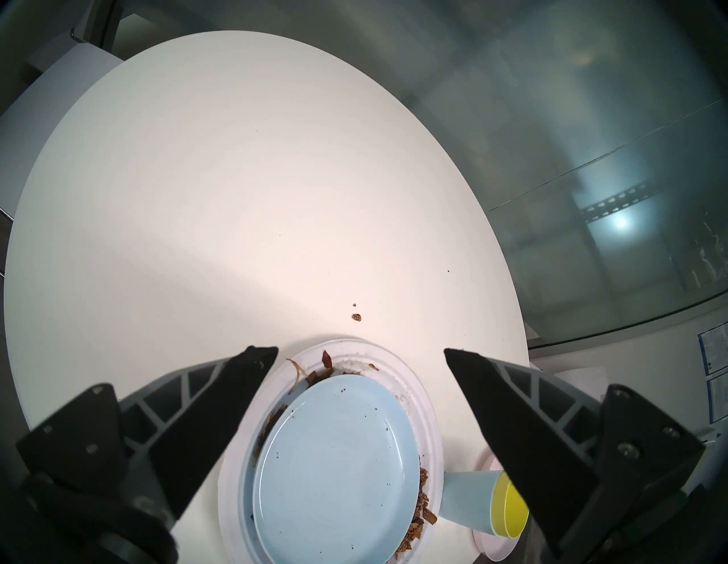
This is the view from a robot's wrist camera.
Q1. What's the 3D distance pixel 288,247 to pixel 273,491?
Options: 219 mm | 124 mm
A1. 219 mm

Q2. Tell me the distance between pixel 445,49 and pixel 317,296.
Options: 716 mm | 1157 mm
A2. 716 mm

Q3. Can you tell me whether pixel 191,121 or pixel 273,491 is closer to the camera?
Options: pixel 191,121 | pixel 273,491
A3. pixel 273,491

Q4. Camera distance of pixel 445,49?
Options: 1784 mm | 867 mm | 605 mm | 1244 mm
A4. 605 mm

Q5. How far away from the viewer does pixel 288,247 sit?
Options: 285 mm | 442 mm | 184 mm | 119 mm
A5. 285 mm

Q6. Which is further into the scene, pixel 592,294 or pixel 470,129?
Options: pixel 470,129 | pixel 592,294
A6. pixel 592,294

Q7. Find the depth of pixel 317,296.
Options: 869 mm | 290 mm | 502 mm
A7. 290 mm

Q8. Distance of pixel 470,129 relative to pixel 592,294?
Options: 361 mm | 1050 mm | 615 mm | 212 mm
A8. 1050 mm

